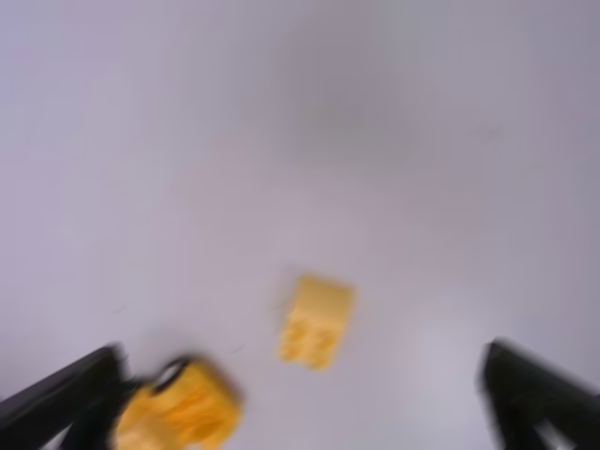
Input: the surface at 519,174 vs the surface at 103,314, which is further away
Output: The surface at 103,314
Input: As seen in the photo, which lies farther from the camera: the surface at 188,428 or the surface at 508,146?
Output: The surface at 188,428
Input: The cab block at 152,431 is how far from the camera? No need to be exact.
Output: 24cm
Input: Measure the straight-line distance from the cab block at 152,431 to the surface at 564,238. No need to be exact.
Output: 27cm
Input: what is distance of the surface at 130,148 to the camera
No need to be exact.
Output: 20cm
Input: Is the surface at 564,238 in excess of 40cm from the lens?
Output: Nope
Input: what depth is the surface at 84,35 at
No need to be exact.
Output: 18cm
